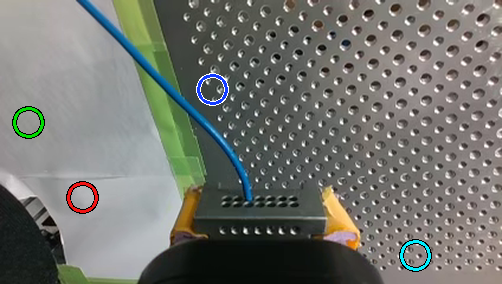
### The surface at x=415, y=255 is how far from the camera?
Around 16.0 inches.

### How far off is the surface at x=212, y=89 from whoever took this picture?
Around 13.8 inches.

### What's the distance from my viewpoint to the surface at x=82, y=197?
Around 20.1 inches.

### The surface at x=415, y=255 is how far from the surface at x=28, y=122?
Around 19.6 inches.

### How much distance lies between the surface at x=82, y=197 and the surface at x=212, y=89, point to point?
Around 11.4 inches.

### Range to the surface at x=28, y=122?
Around 17.9 inches.

